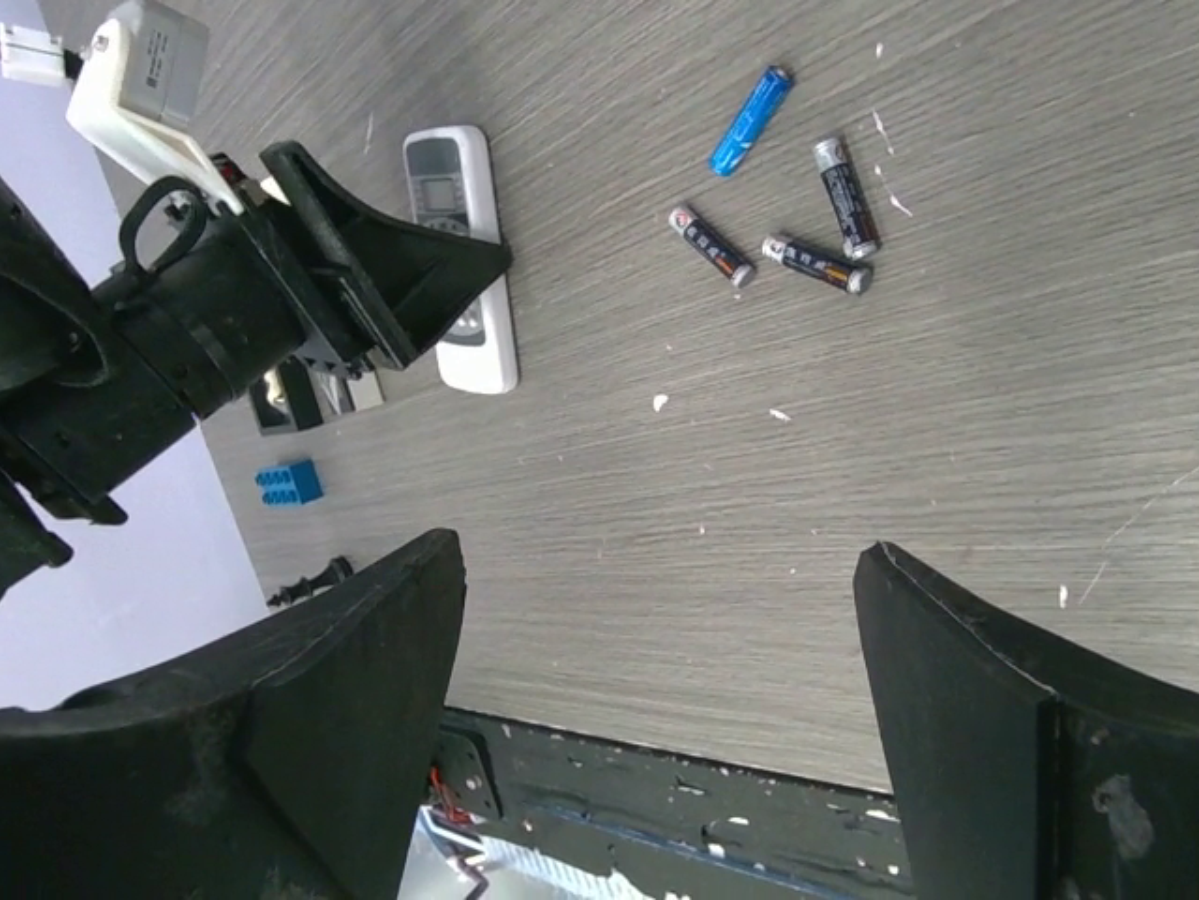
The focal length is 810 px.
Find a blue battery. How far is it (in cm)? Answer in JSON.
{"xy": [772, 85], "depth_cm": 28.3}
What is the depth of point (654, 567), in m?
0.412
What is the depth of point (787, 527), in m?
0.350
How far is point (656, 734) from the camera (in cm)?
45.2
